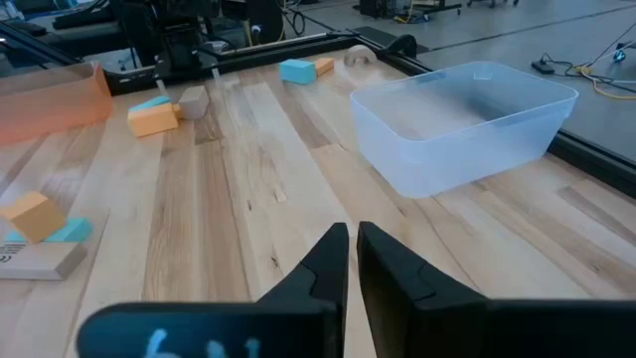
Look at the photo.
Centring the orange block at (153, 119) horizontally in the photo means moving it to the right.
With respect to the plain tan wooden block at (34, 215), the fingertips show up on the right side of the frame.
Vertical direction in the photo, the plain tan wooden block at (34, 215) to the orange block at (153, 119): up.
Pushing the orange block at (153, 119) to the plain tan wooden block at (34, 215) moves it, in depth from the camera, closer
